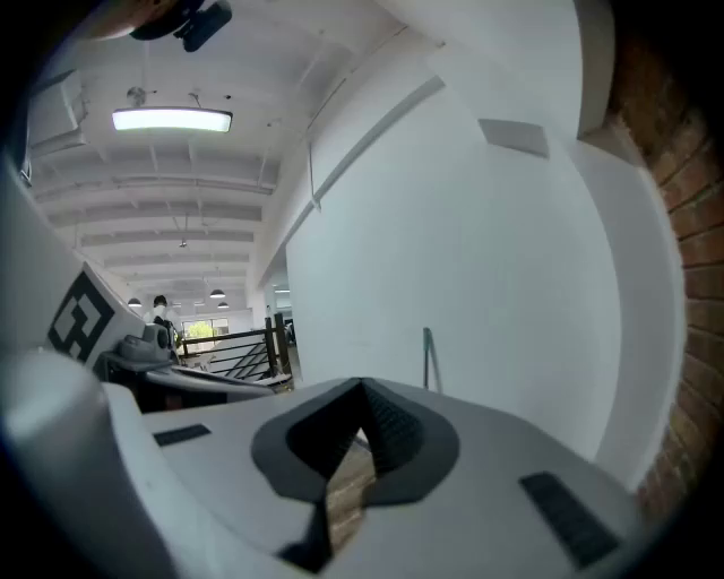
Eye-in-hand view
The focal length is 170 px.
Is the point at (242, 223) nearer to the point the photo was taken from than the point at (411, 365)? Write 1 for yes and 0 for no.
0

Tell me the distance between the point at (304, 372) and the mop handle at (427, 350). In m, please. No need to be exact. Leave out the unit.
1.71

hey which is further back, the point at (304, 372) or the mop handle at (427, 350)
point at (304, 372)

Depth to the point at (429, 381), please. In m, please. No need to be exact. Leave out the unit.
0.68

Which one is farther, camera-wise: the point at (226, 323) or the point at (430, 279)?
point at (226, 323)

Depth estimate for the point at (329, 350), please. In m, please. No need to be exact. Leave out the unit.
1.36

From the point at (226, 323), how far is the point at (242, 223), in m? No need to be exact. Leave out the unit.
3.71

